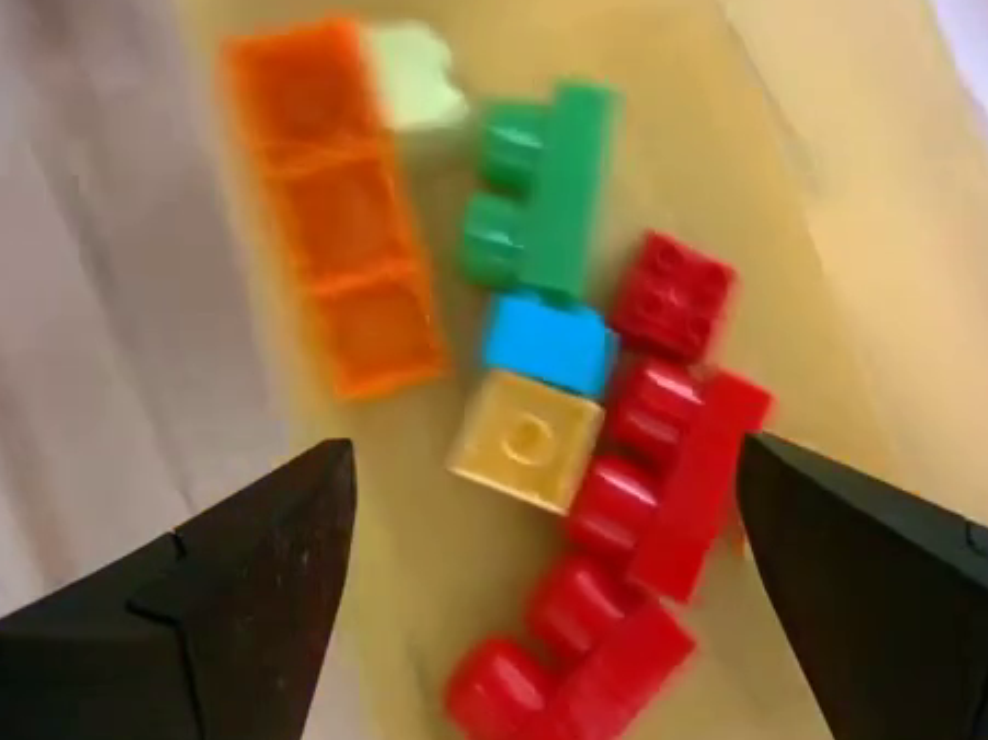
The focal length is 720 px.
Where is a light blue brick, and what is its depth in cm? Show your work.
Position in the image: (550, 344)
Endpoints: (488, 324), (615, 360)
Size in the image = sqrt((615 - 488)^2 + (360 - 324)^2) = 132 px
Physical size ≈ 3.6 cm
Depth = focal length * physical size / size in the image = 720 * 3.6 / 132 = 19.6 cm
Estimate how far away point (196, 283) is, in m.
0.217
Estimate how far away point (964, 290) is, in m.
0.247
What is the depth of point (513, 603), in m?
0.211
